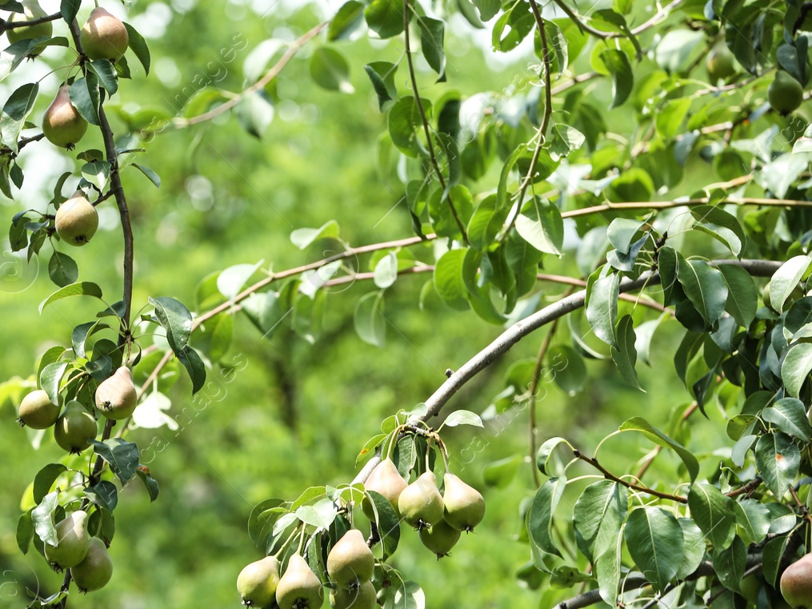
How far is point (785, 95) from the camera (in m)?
5.067
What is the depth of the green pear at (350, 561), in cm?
458.9
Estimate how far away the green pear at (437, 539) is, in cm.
467.0
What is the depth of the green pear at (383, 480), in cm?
465.5
